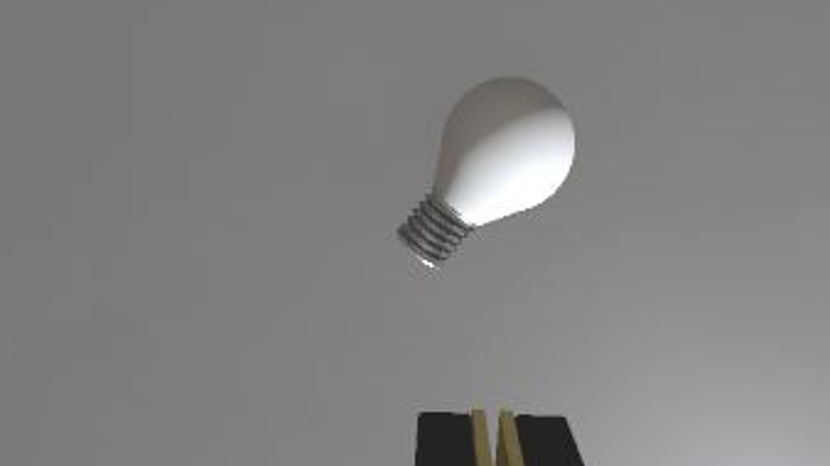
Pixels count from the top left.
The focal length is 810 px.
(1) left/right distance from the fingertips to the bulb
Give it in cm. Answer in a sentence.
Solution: The lateral shift required before the jaws line up with the bulb is 0.9 cm to the right.
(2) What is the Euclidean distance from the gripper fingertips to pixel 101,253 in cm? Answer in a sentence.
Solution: Pixel 101,253 lies roughly 18.4 cm from the fingertips.
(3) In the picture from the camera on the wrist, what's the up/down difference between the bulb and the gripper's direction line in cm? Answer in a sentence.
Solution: In the wrist camera image, the vertical offset of the bulb from the gripper's pointing line is 1.2 cm up.
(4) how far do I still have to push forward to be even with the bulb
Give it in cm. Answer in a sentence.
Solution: In the gripper's forward direction, the gap from the tips to the bulb measures 11.4 cm.
